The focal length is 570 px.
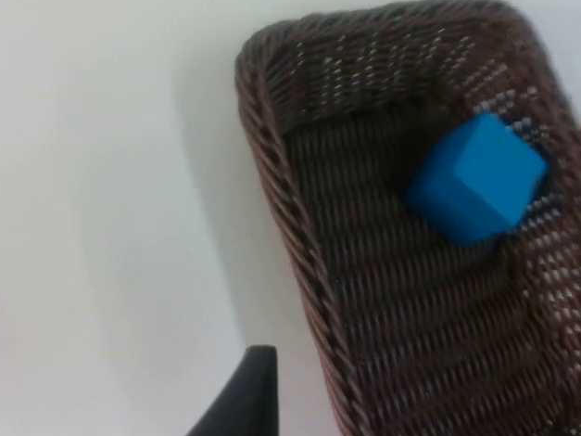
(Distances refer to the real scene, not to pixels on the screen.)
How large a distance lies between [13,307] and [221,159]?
0.14m

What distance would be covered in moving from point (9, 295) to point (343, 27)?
0.22 metres

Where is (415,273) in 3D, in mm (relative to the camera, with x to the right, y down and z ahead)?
(76, 34, 346)

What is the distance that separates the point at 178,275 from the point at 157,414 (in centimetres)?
7.3

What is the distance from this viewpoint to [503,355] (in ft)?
1.14

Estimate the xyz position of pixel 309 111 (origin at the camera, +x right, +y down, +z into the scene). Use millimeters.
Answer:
(11, -64, 344)

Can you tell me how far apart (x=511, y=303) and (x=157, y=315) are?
0.717 feet

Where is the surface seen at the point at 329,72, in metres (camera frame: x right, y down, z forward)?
(0.022, -0.082, 0.324)

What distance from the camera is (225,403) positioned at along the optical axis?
4.66 inches

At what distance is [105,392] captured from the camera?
29.1 cm

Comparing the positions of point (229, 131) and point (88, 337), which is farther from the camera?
point (229, 131)

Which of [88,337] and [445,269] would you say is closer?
[88,337]

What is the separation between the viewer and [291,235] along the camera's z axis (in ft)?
0.90

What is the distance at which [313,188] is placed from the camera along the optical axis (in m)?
0.34

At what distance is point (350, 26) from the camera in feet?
1.02

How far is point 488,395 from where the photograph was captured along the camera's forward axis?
338 mm

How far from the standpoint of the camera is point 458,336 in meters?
0.34

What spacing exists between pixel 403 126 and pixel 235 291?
0.15m

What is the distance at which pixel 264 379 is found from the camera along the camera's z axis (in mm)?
127

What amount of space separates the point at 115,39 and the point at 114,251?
0.424 ft
